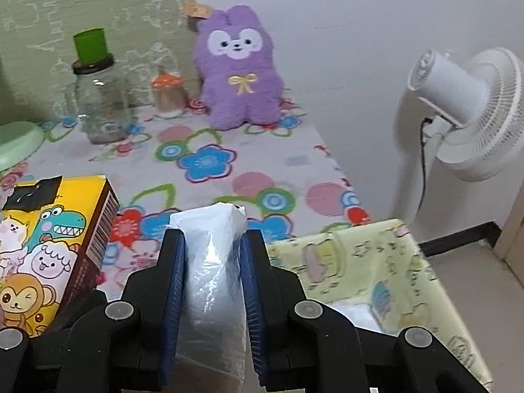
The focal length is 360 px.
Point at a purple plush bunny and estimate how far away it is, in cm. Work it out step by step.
Pixel: (241, 89)
Opposite edges: (200, 72), (271, 62)
Size in pixels = √((271 − 200)² + (72 − 62)²) = 72 px
True size ≈ 12.0 cm
Distance from the camera = focal length × true size / size in pixels = 360 × 12.0 / 72 = 60.0 cm
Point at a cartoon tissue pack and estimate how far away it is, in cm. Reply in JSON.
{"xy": [43, 257], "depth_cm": 11.4}
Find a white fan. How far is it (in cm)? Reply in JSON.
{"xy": [485, 104], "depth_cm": 53.5}
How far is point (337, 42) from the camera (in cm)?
67.8
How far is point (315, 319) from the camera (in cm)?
7.4
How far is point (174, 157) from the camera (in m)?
0.533
